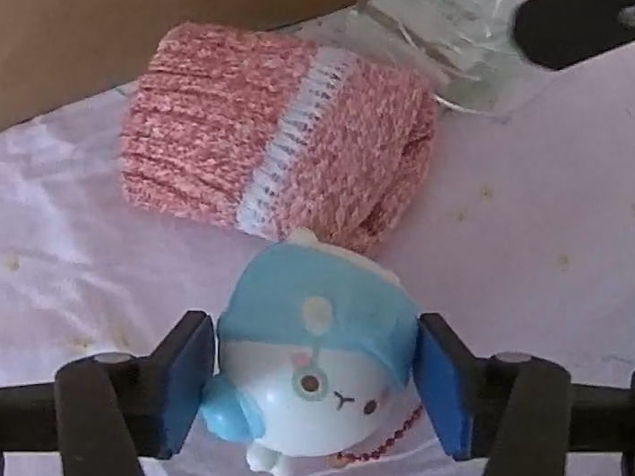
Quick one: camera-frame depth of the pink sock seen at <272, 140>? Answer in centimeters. 17.8 centimeters.
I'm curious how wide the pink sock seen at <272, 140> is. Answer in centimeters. 6.0 centimeters.
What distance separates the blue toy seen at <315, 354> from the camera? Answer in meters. 0.127 meters.
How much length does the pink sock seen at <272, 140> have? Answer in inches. 3.5 inches.
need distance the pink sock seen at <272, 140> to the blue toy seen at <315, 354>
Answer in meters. 0.068 meters.
